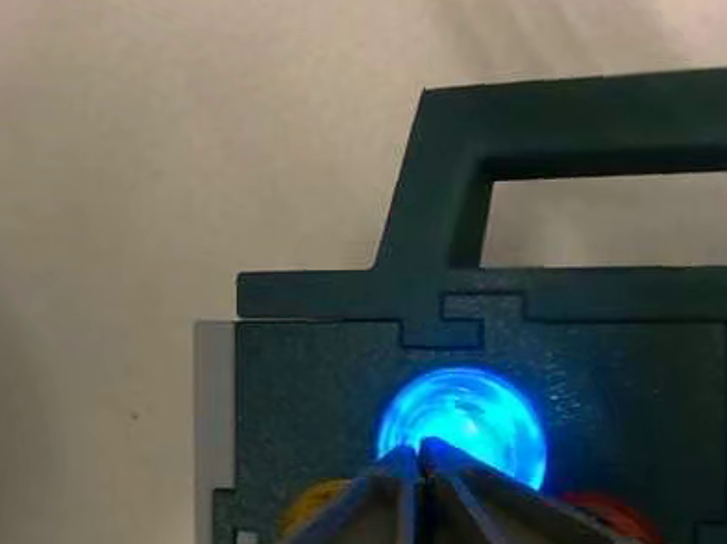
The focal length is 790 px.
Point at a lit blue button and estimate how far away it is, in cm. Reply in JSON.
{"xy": [467, 419], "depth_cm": 15.2}
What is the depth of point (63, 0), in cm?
28.4
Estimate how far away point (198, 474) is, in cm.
17.6
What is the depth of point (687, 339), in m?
0.147
